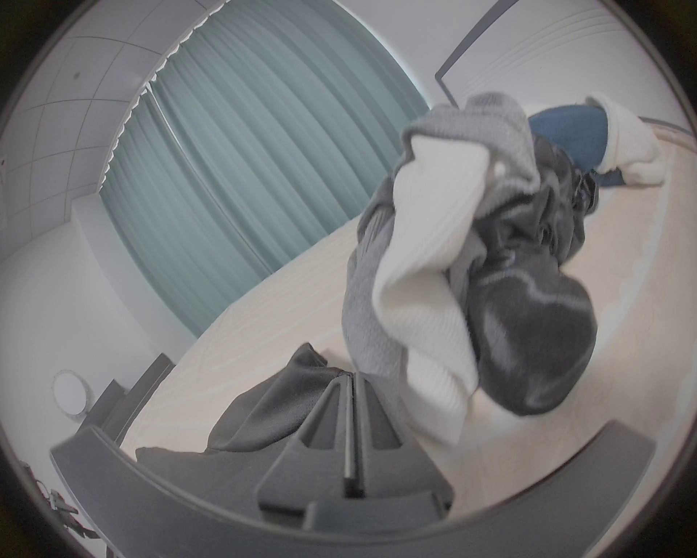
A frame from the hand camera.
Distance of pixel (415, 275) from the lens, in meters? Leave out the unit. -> 0.073
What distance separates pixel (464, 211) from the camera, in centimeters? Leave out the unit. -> 6.1
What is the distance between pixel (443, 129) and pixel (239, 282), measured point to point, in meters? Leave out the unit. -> 1.781
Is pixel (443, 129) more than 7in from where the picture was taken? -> No.
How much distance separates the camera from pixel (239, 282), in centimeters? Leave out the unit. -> 153.3
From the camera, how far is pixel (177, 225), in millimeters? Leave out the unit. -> 1314
